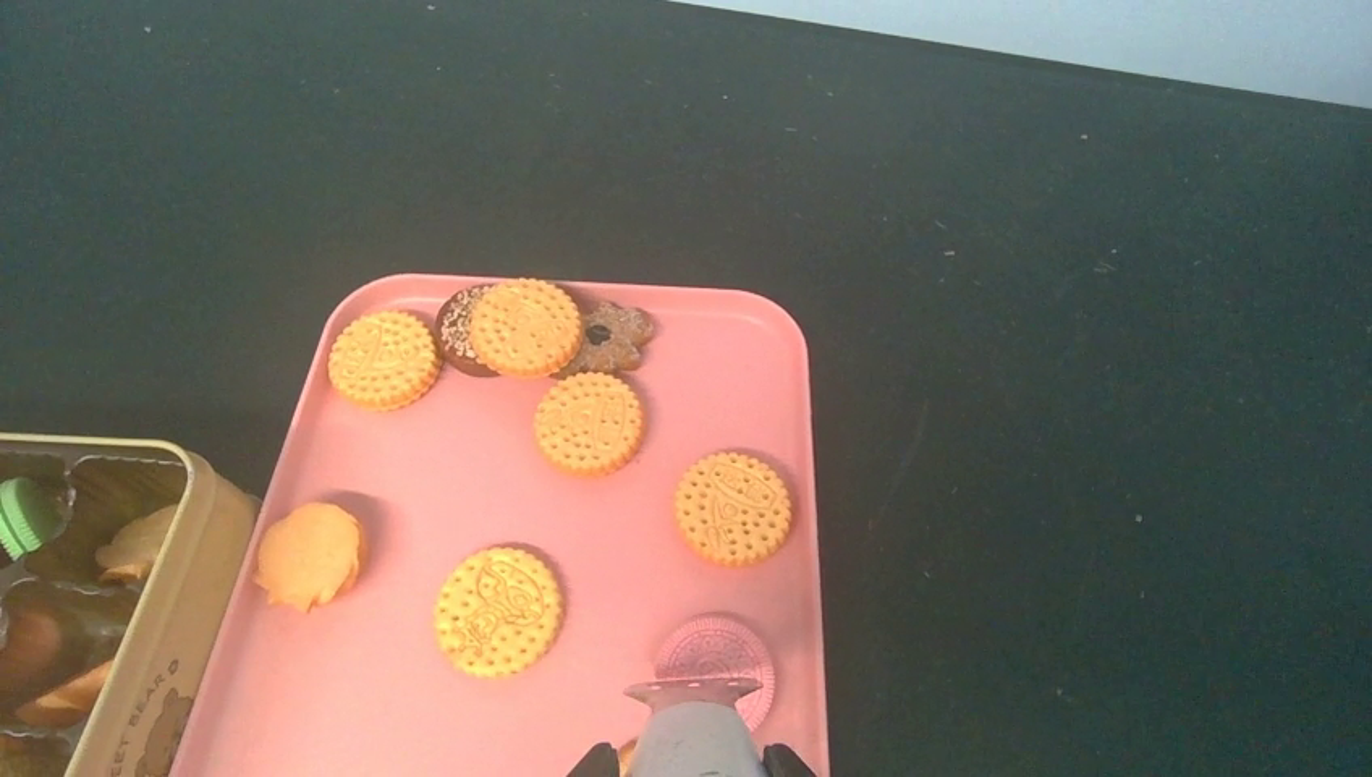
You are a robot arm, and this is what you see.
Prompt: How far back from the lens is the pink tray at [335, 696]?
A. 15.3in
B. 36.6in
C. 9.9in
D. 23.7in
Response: C

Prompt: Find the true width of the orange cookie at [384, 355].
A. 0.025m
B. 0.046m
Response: B

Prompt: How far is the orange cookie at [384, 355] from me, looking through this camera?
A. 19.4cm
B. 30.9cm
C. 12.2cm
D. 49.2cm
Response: B

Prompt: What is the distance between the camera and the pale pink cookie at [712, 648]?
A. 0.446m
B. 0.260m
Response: B

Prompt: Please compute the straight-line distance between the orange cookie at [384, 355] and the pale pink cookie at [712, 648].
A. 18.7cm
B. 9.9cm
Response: A

